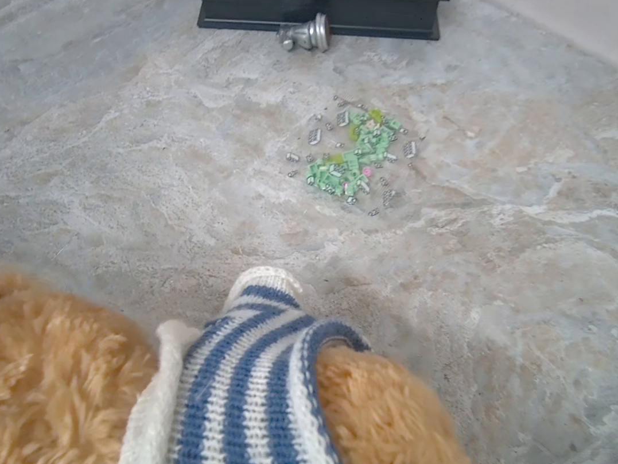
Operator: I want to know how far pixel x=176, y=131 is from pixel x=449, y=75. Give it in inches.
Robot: Estimated: 10.4in.
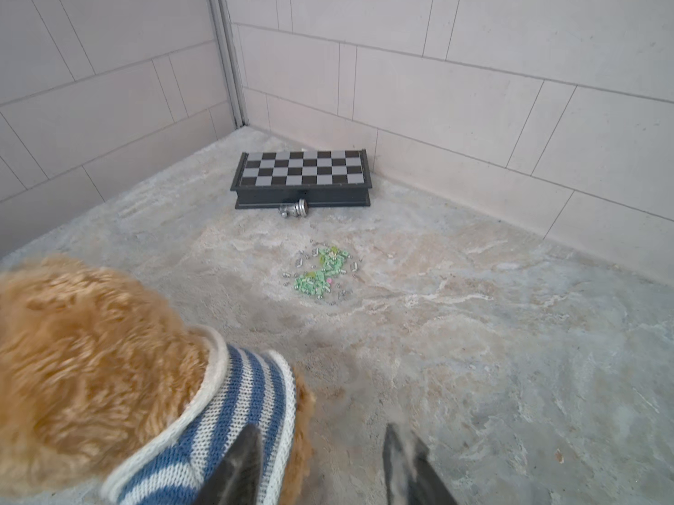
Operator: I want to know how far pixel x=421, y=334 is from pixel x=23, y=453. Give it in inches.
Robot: Estimated: 14.3in.
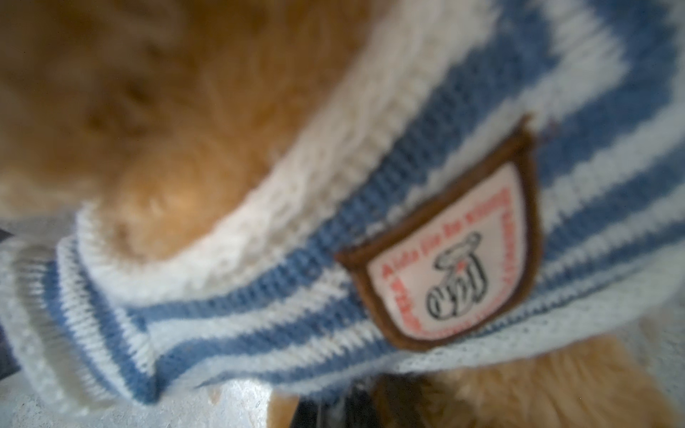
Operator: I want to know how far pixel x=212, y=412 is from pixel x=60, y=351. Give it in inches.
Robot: Estimated: 3.6in.
